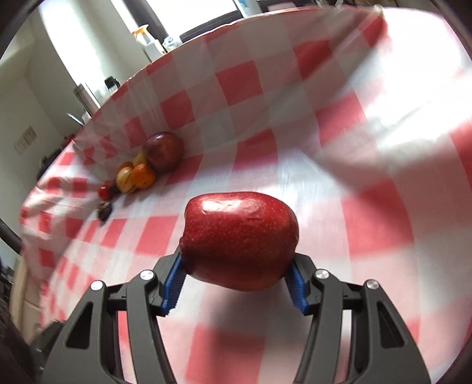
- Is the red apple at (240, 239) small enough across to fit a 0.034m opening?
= No.
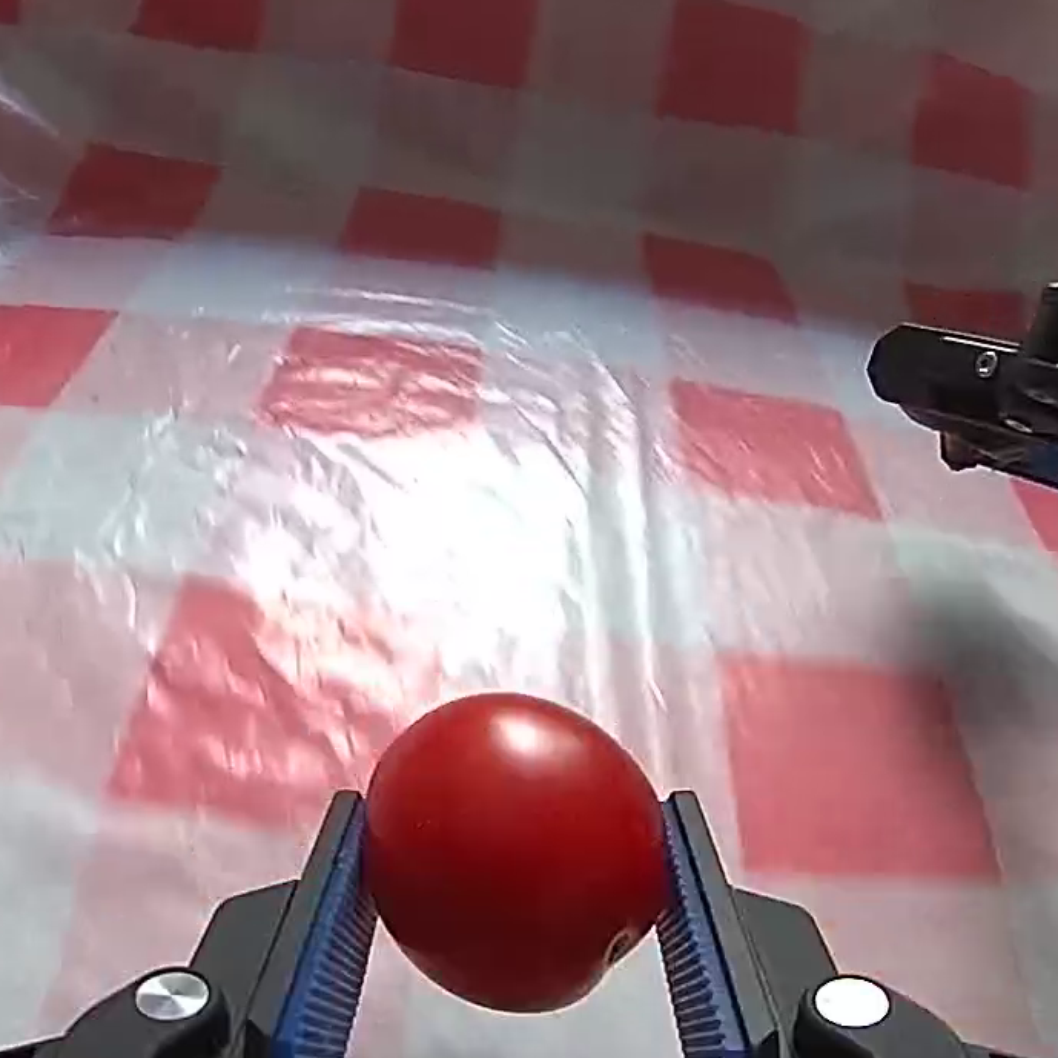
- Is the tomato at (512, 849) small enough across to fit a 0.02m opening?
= No.
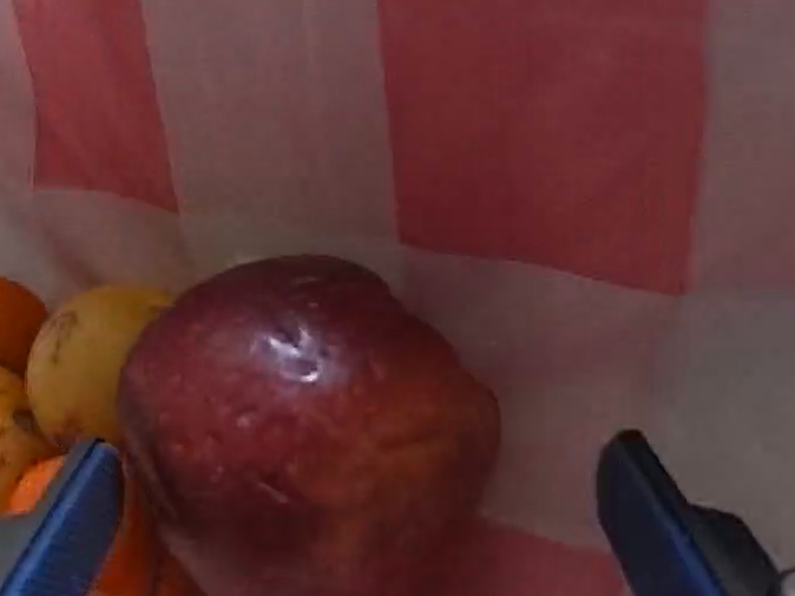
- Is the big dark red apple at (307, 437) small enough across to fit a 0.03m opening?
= No.
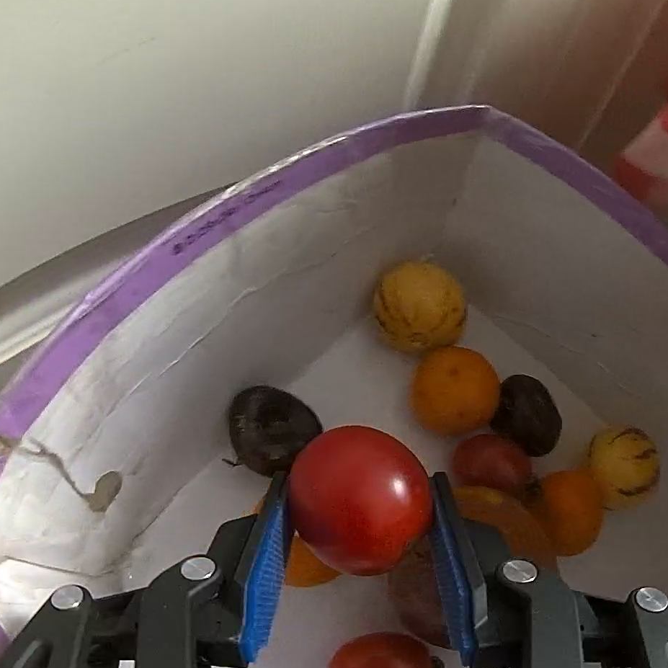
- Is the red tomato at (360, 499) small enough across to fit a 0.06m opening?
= Yes.
